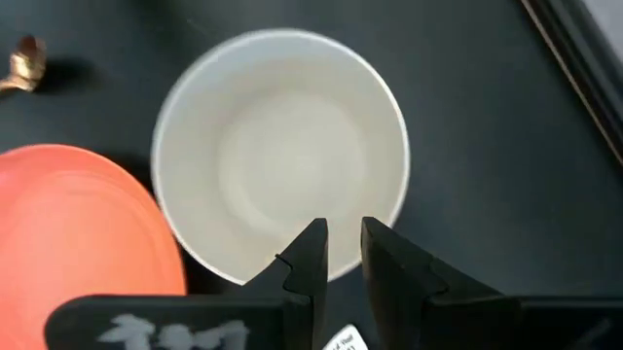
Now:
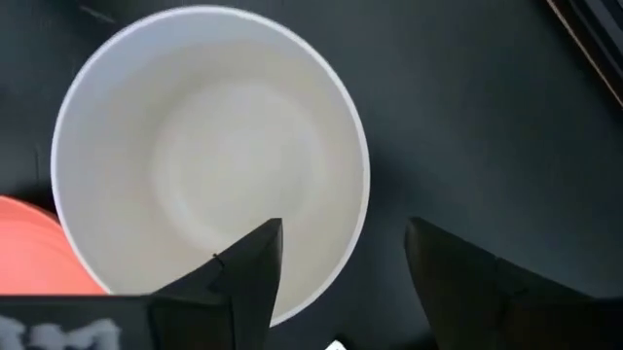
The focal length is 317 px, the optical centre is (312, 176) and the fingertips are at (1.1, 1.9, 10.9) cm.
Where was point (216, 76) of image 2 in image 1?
[284, 89]
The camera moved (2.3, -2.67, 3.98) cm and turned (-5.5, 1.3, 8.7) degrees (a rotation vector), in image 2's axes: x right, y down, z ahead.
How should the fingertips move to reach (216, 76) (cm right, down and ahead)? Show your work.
In image 1: (284, 89)
Lens distortion: small
Without the rotation = (284, 89) rotated by (5.5, -1.3, -8.7) degrees = (260, 61)
Shift in x = 260 - 216 = 44 px
Pixels from centre = 260 - 312 = -52 px
Depth = (focal length * move right - pixels from centre * move ahead) / shift = (317 * 2.3 - (-52) * 3.98) / 44 = (729.1 - (-206.96)) / 44 = 936.06 / 44 = 21.3 cm
Right of the camera = (x - centre x) * depth / focal length = (216 - 312) * 21.3 / 317 = -6.5 cm
Down from the camera = (y - centre y) * depth / focal length = (76 - 176) * 21.3 / 317 = -6.7 cm
From the fingertips = (right, down, depth) - fingertips = (-6.5, -6.7, 21.3) - (1.1, 1.9, 10.9) = (-7.6, -8.6, 10.4) cm
Between the fingers? no
